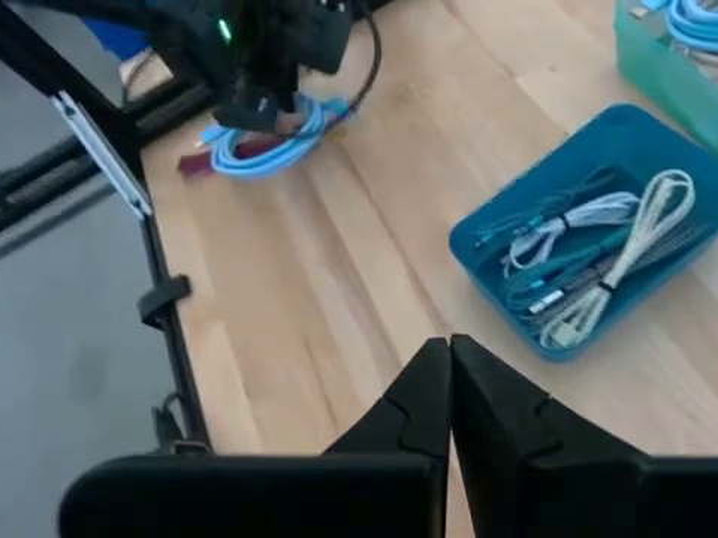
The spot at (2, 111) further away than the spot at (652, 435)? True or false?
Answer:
true
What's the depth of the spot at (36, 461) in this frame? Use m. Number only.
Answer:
1.572
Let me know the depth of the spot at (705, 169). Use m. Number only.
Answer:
0.337
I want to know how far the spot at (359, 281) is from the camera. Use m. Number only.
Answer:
0.458
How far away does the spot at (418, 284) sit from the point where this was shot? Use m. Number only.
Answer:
0.437
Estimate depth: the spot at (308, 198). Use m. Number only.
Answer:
0.522
